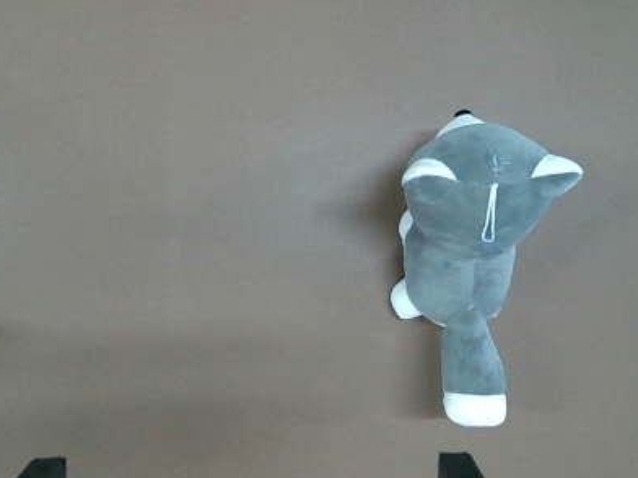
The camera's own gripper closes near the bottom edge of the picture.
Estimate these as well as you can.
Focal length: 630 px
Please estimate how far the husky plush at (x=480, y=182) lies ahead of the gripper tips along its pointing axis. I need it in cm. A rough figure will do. Roughly 33 centimeters ahead of the tips.
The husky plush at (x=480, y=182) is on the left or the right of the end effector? Easy: right.
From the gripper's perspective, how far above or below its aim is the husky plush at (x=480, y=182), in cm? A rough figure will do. Approximately 6 centimeters up.
